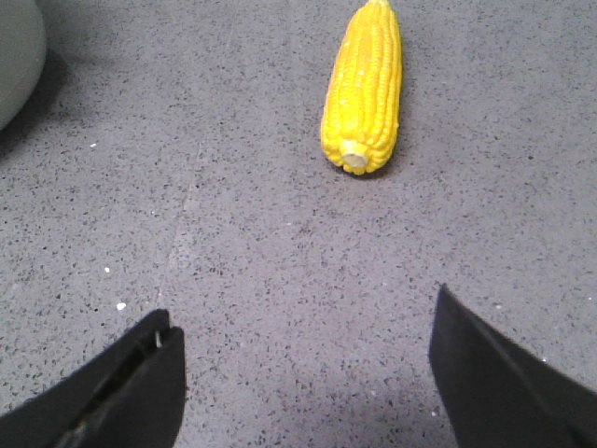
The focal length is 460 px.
* **in-plane offset from the tool axis to the corn at 359,121:** 36 mm right, 23 mm up
